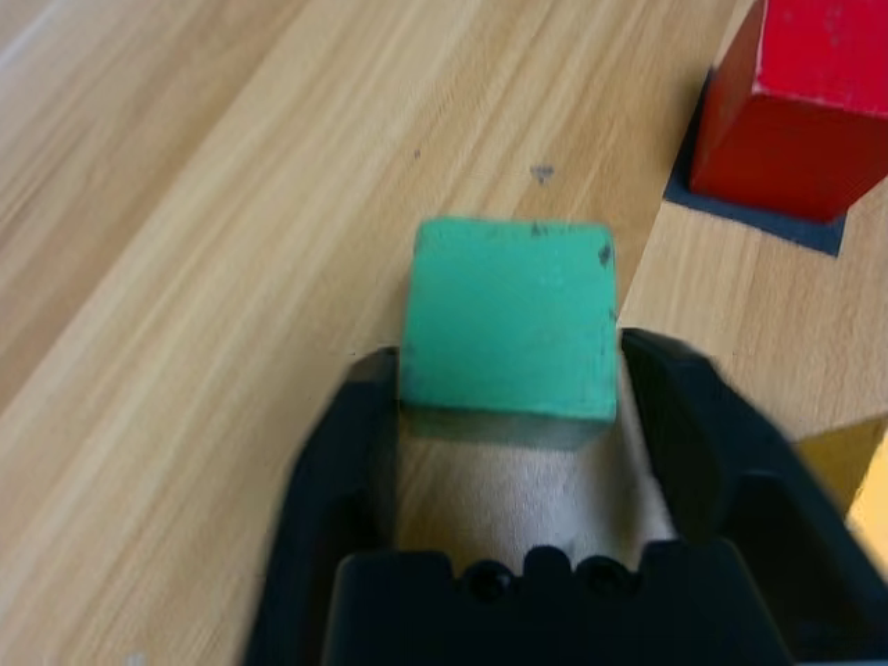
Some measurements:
- If the photo were rotated 180 degrees, would the green block at column 509, row 332 be to the right or left of the red block at column 794, row 128?
= right
- Which side of the frame, right or left, would you cut away to lose the green block at column 509, row 332 while keeping the red block at column 794, row 128?
= left
